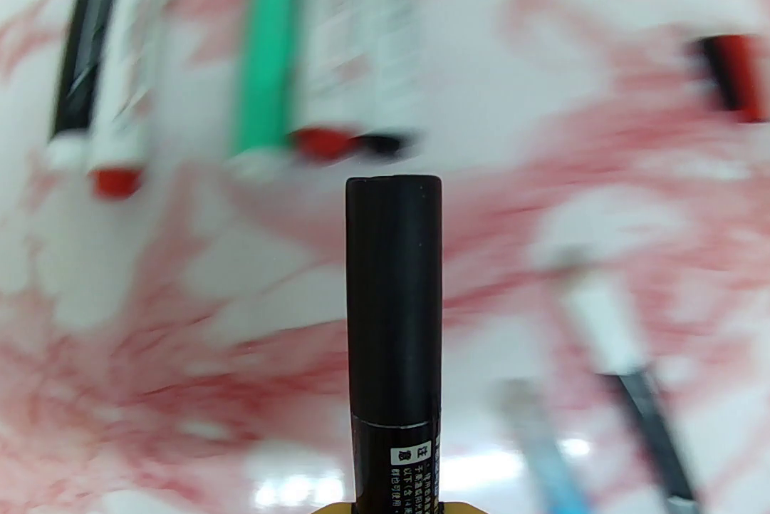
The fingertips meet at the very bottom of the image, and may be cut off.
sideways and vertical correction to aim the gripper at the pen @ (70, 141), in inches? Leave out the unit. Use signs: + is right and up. (-3.2, 2.8)
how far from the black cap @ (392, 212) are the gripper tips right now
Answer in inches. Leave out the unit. 2.4
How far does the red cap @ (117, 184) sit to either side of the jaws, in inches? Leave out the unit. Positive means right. -2.6
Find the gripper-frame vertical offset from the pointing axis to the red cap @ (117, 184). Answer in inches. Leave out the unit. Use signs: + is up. 2.2
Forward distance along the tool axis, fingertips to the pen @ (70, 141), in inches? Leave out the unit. 2.0
